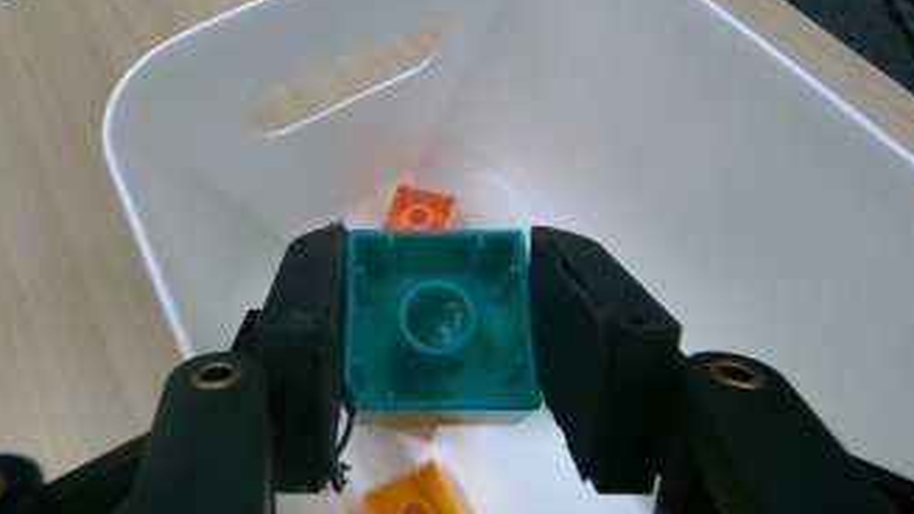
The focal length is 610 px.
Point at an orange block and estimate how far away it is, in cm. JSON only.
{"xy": [420, 205], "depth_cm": 30.0}
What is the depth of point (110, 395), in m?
0.281
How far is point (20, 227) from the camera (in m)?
0.325
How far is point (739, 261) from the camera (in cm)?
22.3
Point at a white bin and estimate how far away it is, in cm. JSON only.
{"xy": [688, 152], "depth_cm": 22.0}
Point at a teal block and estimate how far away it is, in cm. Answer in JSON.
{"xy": [437, 325], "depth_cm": 9.6}
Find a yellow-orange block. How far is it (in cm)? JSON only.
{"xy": [417, 501], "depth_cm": 23.4}
